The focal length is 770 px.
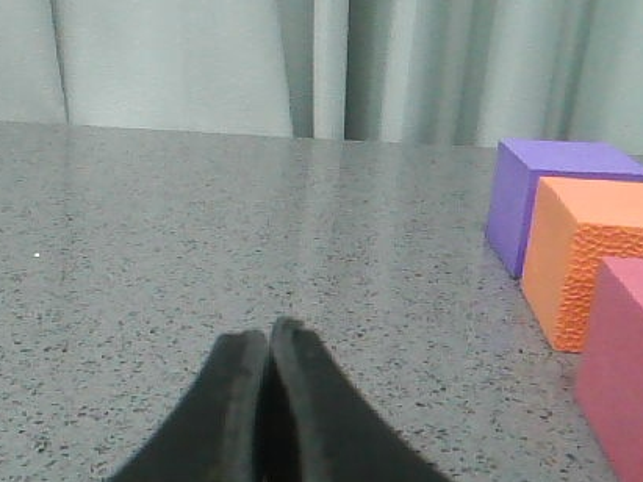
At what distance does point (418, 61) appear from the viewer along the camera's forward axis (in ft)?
2.13

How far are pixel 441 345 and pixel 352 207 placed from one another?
175 millimetres

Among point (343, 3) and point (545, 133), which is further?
point (545, 133)

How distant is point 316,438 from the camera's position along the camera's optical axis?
0.08 meters

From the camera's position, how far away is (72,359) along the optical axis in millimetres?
307

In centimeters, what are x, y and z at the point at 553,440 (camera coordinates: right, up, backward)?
(8.1, -7.0, -28.3)

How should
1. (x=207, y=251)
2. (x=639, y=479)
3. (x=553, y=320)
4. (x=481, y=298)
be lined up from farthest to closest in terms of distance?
(x=207, y=251), (x=481, y=298), (x=553, y=320), (x=639, y=479)

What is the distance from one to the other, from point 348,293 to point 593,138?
399mm

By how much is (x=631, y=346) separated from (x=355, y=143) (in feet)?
1.36

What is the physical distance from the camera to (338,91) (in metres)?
0.66

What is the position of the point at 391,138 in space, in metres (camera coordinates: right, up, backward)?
(0.062, 0.090, -0.679)

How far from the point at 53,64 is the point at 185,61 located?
112mm

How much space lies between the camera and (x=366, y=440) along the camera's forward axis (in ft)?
0.27

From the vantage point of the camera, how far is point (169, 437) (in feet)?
0.27

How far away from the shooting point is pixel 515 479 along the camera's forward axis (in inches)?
10.28

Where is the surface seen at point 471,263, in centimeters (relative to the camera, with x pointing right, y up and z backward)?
(8.1, -1.2, -42.6)

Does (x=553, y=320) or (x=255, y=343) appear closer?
(x=255, y=343)

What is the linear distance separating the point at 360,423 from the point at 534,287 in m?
0.31

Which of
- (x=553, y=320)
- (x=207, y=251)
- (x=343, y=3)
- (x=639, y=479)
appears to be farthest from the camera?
(x=343, y=3)

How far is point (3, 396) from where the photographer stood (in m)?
0.28

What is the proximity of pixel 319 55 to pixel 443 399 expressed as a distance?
1.335ft

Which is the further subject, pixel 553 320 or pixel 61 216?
pixel 61 216

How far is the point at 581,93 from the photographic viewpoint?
687 mm
